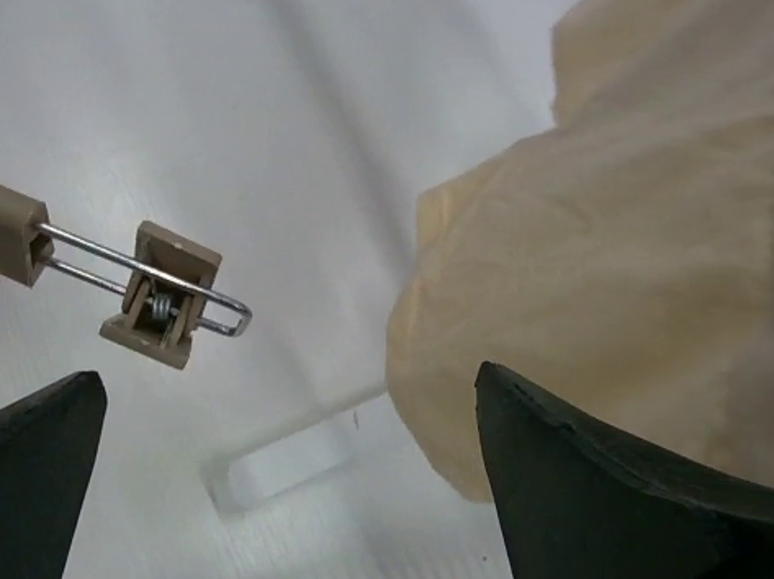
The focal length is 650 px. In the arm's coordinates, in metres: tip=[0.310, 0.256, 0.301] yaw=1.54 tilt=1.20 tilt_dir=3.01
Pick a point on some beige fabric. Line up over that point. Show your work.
Beige fabric: pixel (596, 260)
Where the gripper would land: (201, 460)
Gap right in the image ≈ 0.101 m
Gap up in the image ≈ 0.044 m
Image right, in the arm's axes = (cos(yaw), sin(yaw)) = (cos(1.54), sin(1.54)) = (0.031, 1.000)
Image up, in the arm's axes = (-sin(yaw), cos(yaw)) = (-1.000, 0.031)
Move = gap right * image right + gap up * image up = 0.101 * (0.031, 1.000) + 0.044 * (-1.000, 0.031) = (-0.041, 0.102) m
New position = tip + move = (0.310, 0.256) + (-0.041, 0.102) = (0.269, 0.358) m
Length of the move = sqrt((-0.041)^2 + 0.102^2) = 0.110 m
Lined up before moving (within 0.02 m)? 0.110 >= 0.02, so no
